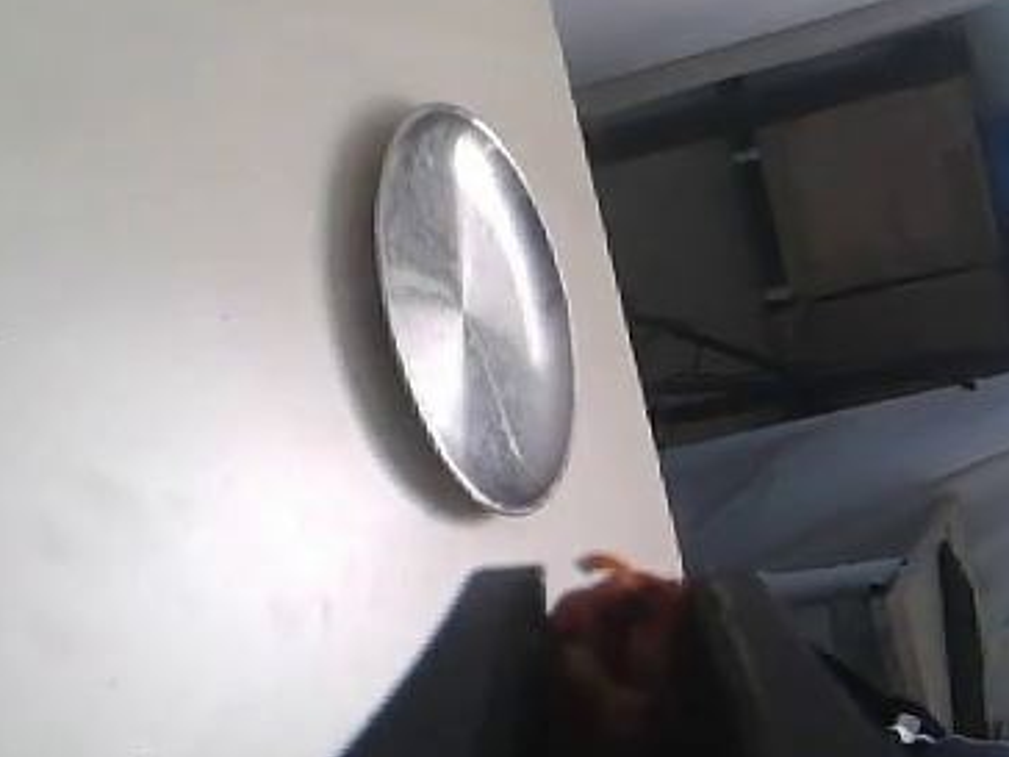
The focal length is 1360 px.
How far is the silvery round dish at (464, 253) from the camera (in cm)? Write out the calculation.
Physical size ≈ 20.1 cm
Edges: (426, 109), (526, 508)
Size in pixels = √((526 - 426)² + (508 - 109)²) = 411 px
Distance from the camera = focal length × physical size / size in pixels = 1360 × 20.1 / 411 = 66.5 cm
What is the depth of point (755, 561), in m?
2.307
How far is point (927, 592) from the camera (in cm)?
189.8
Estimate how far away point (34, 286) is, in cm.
41.0
